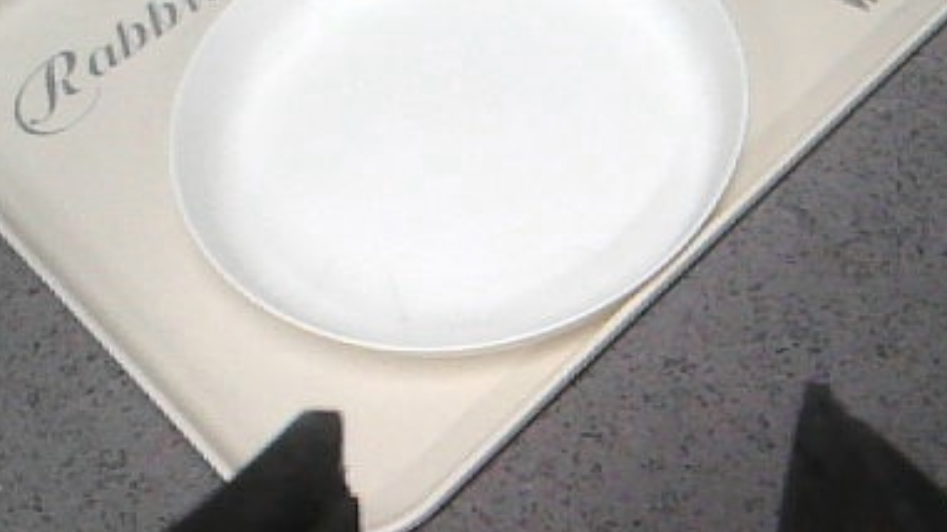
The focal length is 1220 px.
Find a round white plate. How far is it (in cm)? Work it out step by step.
Position in the image: (463, 118)
Opposite edges: (172, 124), (744, 124)
Size in pixels = 744 − 172 = 572 px
Actual size ≈ 18.2 cm
Depth = focal length × actual size ÷ size in pixels = 1220 × 18.2 ÷ 572 = 38.8 cm
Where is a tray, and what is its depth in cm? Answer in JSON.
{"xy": [31, 88], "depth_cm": 42.7}
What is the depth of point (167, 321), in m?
0.371
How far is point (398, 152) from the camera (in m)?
0.397
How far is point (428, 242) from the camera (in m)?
0.378
